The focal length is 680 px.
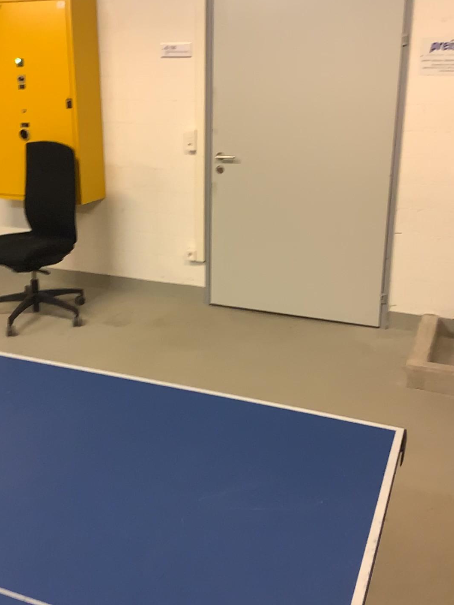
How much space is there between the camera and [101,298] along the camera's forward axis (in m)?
4.69

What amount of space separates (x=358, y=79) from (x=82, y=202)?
2.06 m

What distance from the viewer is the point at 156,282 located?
15.7 ft

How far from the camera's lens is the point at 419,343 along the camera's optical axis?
3.53 metres

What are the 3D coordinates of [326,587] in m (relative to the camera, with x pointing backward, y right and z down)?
(-1.09, 0.15, 0.44)

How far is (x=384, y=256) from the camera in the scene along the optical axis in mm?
4139

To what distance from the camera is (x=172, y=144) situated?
4.41m

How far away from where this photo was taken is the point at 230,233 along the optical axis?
442 centimetres

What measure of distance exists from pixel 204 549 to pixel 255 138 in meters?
3.33

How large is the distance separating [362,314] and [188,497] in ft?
10.3

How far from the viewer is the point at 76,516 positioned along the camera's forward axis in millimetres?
1247

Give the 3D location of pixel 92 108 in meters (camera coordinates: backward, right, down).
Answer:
(-4.48, -0.91, -1.30)

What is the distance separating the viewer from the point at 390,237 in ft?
13.5

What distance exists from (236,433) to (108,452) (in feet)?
0.94

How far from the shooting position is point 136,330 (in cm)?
423

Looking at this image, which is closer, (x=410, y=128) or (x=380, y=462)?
(x=380, y=462)

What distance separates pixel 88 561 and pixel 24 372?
773 millimetres

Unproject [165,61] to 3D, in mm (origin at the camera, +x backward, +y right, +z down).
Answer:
(-4239, -388, -1538)

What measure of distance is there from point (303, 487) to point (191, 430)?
31 cm
